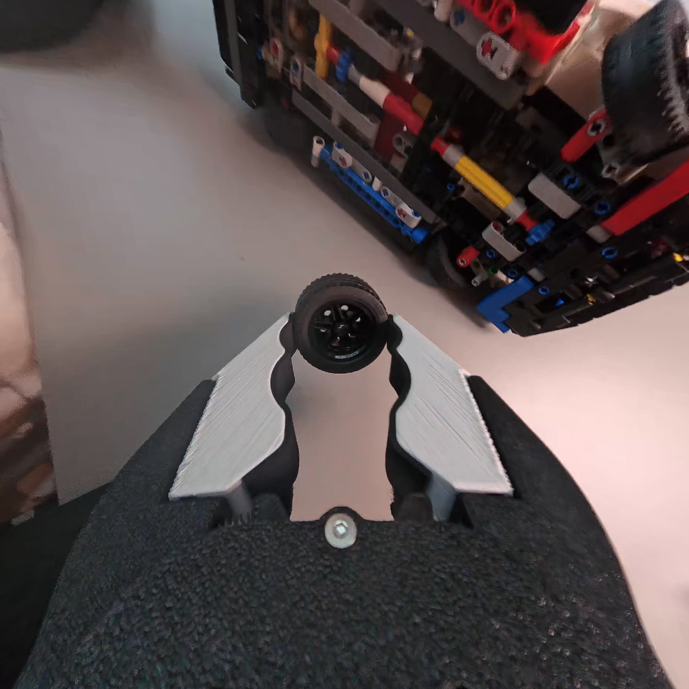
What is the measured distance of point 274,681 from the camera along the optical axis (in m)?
0.04

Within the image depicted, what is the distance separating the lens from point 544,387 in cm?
19.6

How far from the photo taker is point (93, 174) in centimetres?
21.3

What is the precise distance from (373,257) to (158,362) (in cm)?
16.6

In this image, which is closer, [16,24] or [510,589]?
[510,589]

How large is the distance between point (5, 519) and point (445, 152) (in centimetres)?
41.1

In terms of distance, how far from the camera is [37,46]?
8.57 inches

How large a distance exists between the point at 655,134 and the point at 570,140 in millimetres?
27

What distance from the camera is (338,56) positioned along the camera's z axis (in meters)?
0.14

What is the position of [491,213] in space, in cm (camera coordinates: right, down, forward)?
(8.3, -7.4, 16.3)

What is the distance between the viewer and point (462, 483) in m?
0.06

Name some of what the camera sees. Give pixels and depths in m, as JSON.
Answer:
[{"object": "wheel", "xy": [341, 330], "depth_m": 0.130}]

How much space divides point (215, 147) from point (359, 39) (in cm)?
13.3

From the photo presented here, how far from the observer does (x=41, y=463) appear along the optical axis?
0.23 m

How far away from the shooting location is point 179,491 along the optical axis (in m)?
0.06

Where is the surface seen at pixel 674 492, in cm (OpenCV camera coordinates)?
(21.3, 9.6, 18.7)

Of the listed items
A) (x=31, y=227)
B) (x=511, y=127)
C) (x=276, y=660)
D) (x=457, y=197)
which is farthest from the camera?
(x=31, y=227)

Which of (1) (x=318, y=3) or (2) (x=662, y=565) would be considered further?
(2) (x=662, y=565)
